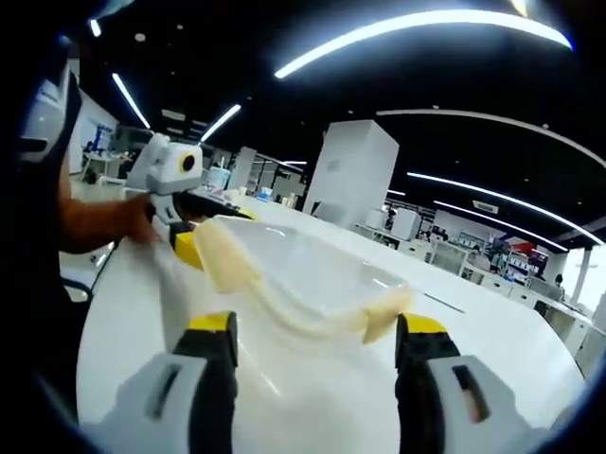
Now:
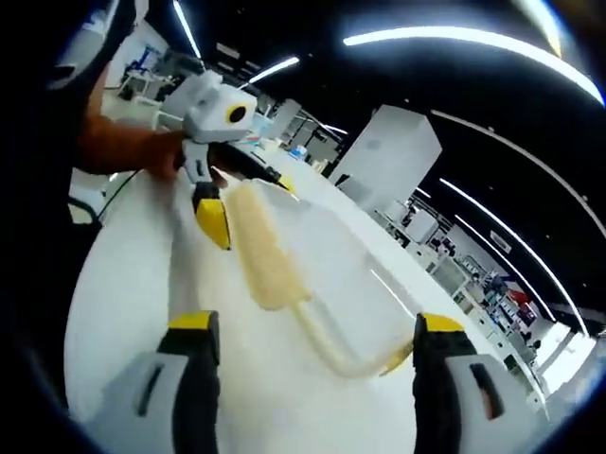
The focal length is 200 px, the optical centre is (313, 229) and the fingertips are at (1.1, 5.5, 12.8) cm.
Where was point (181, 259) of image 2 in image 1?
[169, 297]
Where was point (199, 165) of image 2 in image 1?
[168, 211]
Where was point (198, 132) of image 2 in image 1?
[160, 186]
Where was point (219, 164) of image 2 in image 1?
[187, 216]
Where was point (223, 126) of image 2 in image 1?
[180, 176]
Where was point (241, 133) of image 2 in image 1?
[197, 181]
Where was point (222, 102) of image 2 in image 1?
[173, 156]
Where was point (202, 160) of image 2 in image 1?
[169, 207]
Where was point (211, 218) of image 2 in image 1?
[188, 247]
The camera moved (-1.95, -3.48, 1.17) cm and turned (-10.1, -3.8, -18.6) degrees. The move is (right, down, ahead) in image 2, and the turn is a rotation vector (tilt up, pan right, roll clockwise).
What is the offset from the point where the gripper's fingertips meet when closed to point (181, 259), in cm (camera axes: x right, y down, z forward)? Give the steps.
Match in image 1: (169, 297)
Lens distortion: large, but it has little effect on this depth
With the camera's turn undone = (169, 297) rotated by (10.1, 3.8, 18.6) degrees = (183, 215)
Disparity in y = 215 - 259 = -44 px
Pixels from centre = 215 - 229 = -14 px
Depth = (focal length * move down - pixels from centre * move ahead) / disparity = (200 * (-3.48) - (-14) * 1.17) / (-44) = (-696 - (-16.38)) / (-44) = -679.62 / (-44) = 15.4 cm
Right of the camera: about -12.2 cm
Down from the camera: about 2.8 cm
From the fingertips = (right, down, depth) - fingertips = (-12.2, 2.8, 15.4) - (1.1, 5.5, 12.8) = (-13.3, -2.7, 2.6) cm
Would the fingertips close on that exact spot? no
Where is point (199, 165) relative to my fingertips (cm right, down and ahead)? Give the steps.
Match in image 1: (168, 211)
Lens distortion: too large to triangulate
Depth: about 16.9 cm
Right of the camera: about -11.4 cm
Down from the camera: about -6.4 cm
From the fingertips = (right, down, depth) - fingertips = (-11.4, -6.4, 16.9) - (1.1, 5.5, 12.8) = (-12.5, -11.9, 4.1) cm
Would the fingertips close on that exact spot? no
